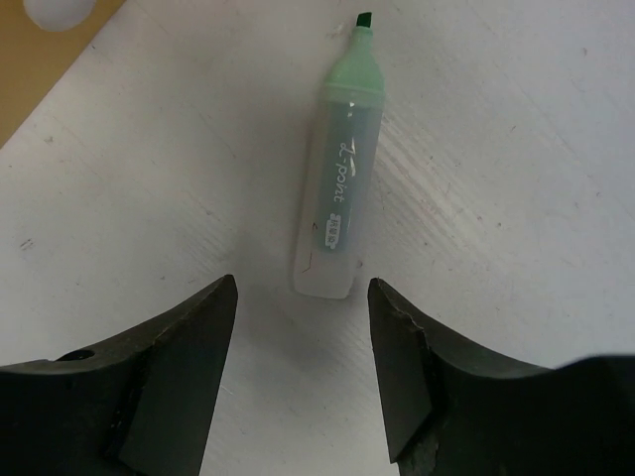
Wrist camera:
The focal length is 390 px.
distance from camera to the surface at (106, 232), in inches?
6.2 inches
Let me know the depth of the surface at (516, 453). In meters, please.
0.047 meters
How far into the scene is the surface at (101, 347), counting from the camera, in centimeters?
8.1 centimeters
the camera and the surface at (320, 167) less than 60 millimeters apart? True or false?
False
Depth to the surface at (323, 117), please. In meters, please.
0.142 meters
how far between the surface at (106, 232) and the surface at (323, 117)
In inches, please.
3.9 inches
